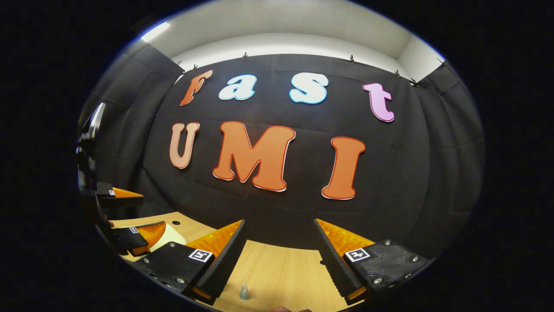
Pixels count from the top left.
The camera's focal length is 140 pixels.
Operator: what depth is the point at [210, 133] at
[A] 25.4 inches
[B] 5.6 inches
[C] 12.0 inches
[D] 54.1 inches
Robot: [A]
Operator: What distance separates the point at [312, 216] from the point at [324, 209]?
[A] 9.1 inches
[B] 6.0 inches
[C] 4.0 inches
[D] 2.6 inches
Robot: [D]
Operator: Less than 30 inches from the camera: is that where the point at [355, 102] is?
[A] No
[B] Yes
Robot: [B]
